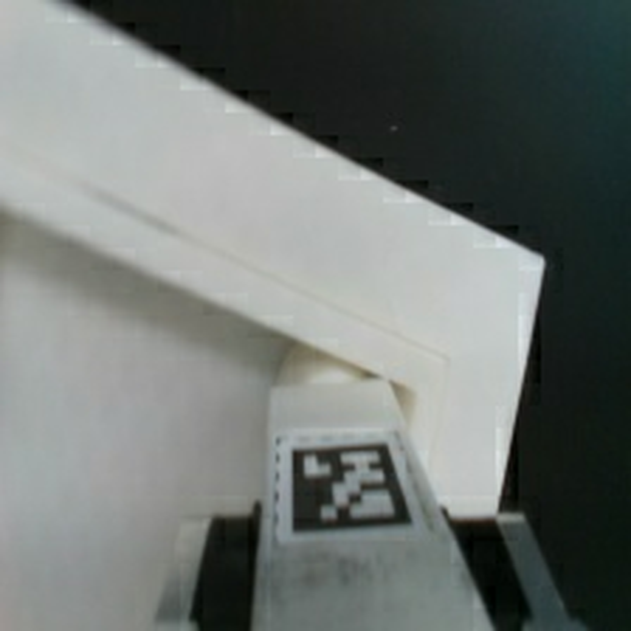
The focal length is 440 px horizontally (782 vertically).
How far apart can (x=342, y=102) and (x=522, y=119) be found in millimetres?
57

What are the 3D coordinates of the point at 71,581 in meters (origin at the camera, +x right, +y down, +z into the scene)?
(-0.081, 0.050, 0.146)

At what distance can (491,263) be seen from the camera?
4.62 inches

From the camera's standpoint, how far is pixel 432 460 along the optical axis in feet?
0.40

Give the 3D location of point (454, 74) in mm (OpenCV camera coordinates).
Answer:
(41, -41, 137)

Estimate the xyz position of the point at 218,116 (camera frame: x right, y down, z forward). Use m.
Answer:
(-0.025, -0.027, 0.110)

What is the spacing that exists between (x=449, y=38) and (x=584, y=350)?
75 millimetres

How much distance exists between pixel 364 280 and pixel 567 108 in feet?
0.25

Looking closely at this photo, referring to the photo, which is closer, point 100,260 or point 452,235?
point 452,235

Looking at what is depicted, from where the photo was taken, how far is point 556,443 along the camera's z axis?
0.15 m

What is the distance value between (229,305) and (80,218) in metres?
0.04

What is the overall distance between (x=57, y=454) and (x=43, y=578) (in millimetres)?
25

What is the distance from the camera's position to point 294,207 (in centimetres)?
11.3

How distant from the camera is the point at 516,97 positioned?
139mm

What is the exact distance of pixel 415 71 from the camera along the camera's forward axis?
136mm

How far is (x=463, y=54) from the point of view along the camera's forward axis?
0.448 ft

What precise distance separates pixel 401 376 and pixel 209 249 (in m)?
0.05

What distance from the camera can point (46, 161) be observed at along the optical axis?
0.361 ft

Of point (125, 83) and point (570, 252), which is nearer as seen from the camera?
point (125, 83)

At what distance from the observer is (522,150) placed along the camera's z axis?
0.14 metres

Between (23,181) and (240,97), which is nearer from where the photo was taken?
(23,181)
